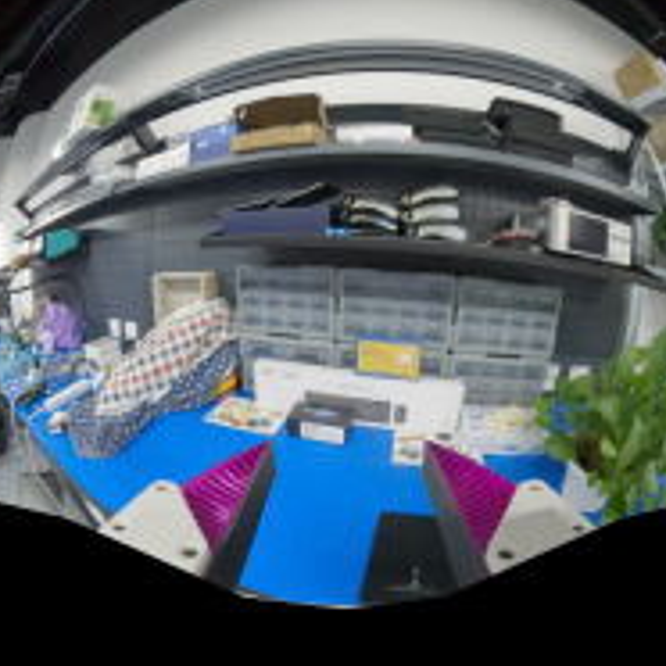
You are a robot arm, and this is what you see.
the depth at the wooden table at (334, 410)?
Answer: This photo doesn't show any wooden table.
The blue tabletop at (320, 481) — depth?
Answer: I'd estimate 58.1 cm.
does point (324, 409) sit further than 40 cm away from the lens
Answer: yes
